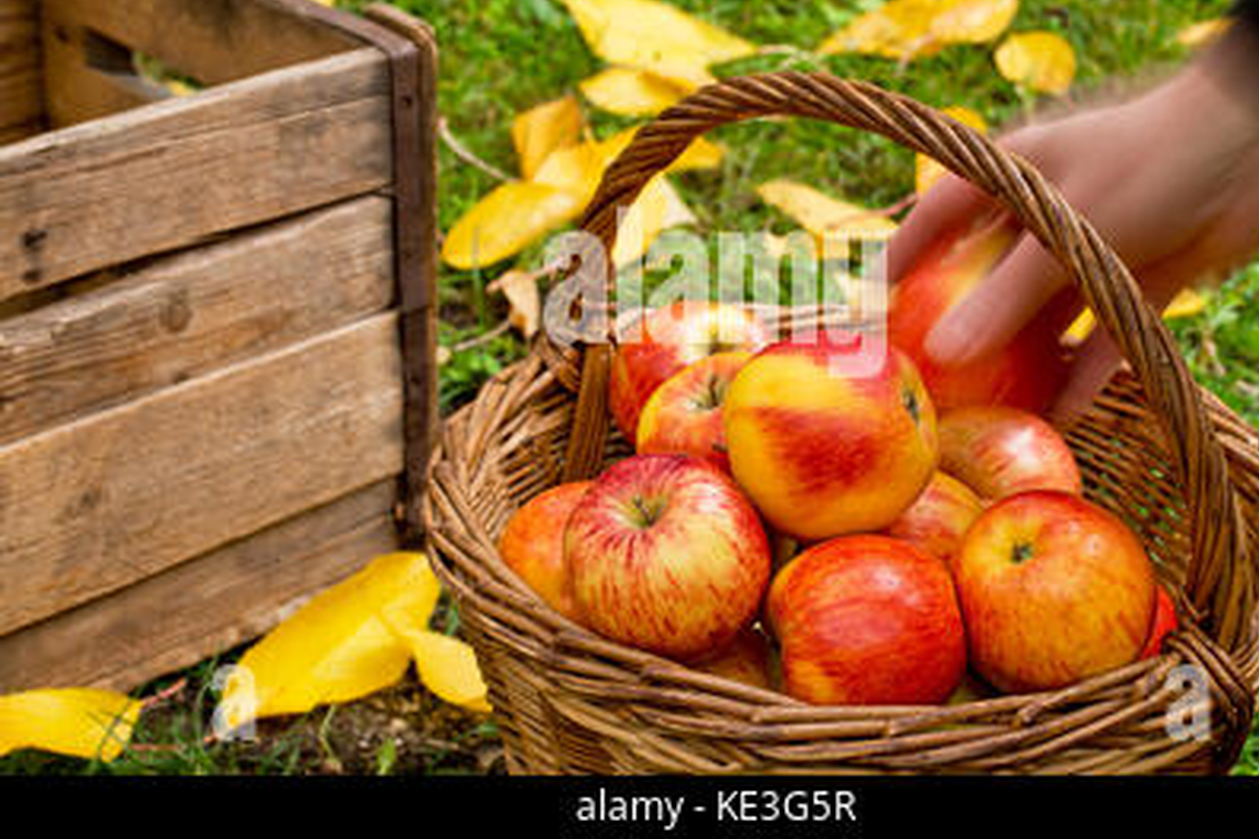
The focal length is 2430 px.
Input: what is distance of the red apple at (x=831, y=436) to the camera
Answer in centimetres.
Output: Around 89.9 cm
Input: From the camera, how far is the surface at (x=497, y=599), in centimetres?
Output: Around 87.0 cm
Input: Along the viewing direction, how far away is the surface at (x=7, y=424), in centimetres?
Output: Around 98.8 cm
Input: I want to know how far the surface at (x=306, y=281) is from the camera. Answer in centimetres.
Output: Around 107.2 cm
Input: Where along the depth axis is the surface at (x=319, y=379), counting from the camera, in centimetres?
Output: Around 109.6 cm
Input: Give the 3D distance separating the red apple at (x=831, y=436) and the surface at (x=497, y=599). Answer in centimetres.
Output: Around 13.7 cm
